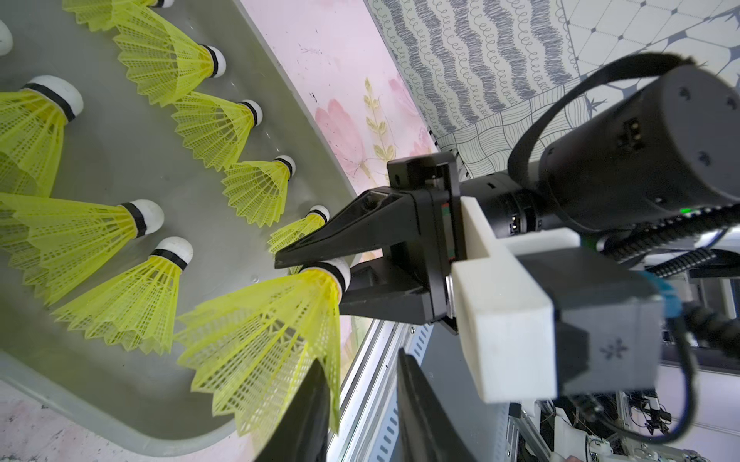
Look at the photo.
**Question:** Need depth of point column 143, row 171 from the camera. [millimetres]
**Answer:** 218 millimetres from the camera.

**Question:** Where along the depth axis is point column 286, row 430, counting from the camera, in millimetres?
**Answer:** It's 63 millimetres away.

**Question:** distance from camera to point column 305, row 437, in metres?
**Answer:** 0.062 metres or so.

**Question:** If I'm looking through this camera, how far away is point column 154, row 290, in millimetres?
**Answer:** About 181 millimetres from the camera.

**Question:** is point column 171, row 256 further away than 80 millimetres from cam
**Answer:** yep

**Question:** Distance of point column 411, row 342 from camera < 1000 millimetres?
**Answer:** yep

